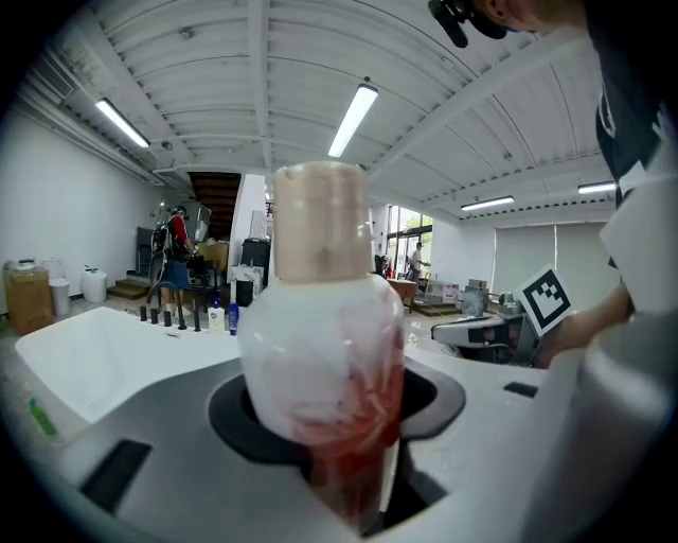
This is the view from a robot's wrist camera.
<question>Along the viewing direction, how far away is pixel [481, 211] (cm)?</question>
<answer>352.0</answer>
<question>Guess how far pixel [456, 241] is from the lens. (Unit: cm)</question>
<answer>474.9</answer>
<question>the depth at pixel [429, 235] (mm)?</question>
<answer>5645</answer>
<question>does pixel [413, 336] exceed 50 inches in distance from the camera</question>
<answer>yes</answer>
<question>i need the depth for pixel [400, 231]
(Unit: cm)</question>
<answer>649.8</answer>
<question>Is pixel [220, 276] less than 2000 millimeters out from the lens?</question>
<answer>no</answer>
